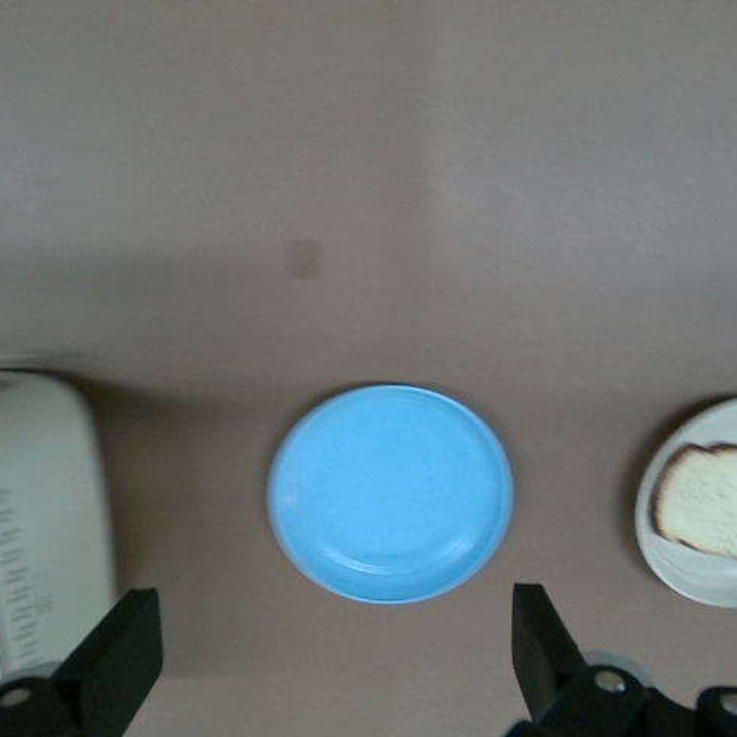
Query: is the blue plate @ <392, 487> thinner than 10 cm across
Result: No.
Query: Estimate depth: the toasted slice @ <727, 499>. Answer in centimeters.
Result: About 51.3 cm.
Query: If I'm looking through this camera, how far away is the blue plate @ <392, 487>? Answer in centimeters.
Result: About 50.9 cm.
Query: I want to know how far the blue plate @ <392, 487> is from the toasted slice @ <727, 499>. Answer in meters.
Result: About 0.292 m.
